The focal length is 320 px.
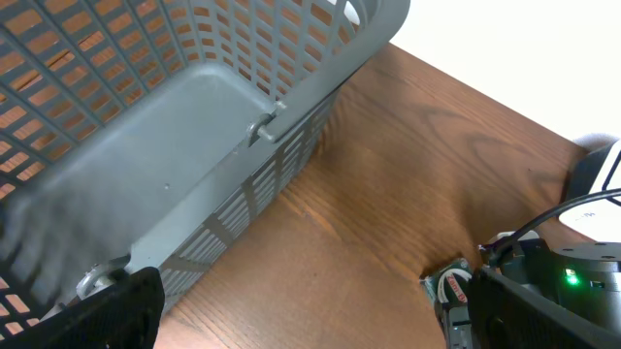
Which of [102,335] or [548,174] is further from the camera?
[548,174]

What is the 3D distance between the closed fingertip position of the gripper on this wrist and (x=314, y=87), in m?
0.123

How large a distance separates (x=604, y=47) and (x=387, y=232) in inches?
14.13

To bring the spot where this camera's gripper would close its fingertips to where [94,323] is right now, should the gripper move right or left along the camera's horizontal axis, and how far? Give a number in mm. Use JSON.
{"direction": "left", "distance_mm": 49}

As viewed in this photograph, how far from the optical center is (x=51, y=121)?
0.354 meters

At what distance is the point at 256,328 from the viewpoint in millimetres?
373

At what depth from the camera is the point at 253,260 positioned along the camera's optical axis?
0.402 metres

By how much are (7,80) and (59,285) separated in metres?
0.232

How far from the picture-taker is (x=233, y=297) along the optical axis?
1.258 feet

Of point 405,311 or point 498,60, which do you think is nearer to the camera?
point 405,311

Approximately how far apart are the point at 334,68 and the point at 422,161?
32.6 centimetres

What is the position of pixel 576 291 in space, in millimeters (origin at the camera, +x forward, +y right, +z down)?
(207, 175, 77)

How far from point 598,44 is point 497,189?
219 millimetres

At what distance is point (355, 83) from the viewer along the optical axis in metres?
0.519

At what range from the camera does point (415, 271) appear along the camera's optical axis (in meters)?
0.414

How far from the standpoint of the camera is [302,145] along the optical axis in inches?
12.15

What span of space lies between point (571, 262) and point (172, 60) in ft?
1.650

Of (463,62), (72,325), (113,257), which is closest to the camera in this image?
(72,325)

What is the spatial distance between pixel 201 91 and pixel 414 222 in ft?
1.211

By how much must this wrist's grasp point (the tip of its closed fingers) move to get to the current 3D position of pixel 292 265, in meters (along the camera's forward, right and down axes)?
(0.308, -0.026, 0.082)

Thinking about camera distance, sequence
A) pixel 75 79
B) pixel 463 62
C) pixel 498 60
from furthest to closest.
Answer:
pixel 463 62 > pixel 498 60 > pixel 75 79

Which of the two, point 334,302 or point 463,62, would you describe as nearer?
point 334,302

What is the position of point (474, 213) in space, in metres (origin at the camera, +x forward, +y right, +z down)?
(0.451, 0.232, 0.056)

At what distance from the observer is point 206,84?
48.4 cm

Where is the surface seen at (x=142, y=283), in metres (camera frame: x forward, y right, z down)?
(0.089, -0.049, 0.031)

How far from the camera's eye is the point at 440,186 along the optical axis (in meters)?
0.462

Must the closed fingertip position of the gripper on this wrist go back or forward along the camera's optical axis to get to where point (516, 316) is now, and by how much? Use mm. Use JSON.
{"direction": "back", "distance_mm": 26}
